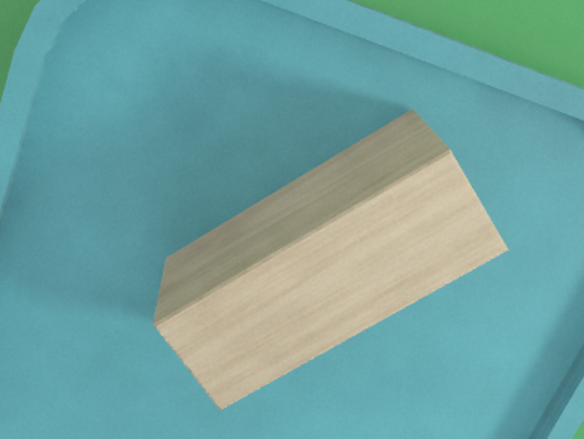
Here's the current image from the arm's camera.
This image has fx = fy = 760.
[INFO] the tray @ [194, 139] ↔ the block @ [323, 260] distance: 2.0 inches
[INFO] distance camera to the block @ [323, 260]: 6.6 inches
[INFO] direct distance point [150, 275]–point [386, 217]: 2.9 inches
